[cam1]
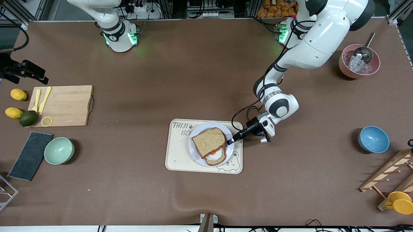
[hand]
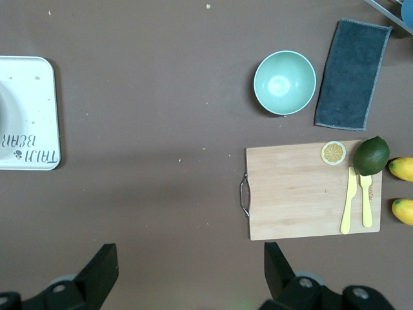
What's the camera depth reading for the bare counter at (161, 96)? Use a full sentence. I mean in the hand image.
The distance between the lens and the bare counter at (161, 96) is 23.0 in.

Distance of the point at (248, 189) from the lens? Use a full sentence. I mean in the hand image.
The distance from the camera to the point at (248, 189) is 24.3 in.

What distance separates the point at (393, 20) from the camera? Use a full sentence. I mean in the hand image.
The distance between the camera and the point at (393, 20) comes out to 21.6 in.

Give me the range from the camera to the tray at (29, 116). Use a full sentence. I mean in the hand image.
By my estimate, the tray at (29, 116) is 23.2 in from the camera.

